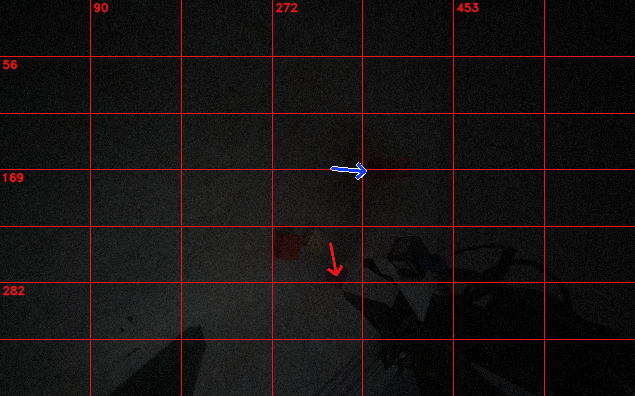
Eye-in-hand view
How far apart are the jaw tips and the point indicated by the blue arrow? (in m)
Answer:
0.325 meters
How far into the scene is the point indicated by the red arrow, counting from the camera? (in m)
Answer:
0.348 meters
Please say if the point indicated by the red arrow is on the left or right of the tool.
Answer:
right
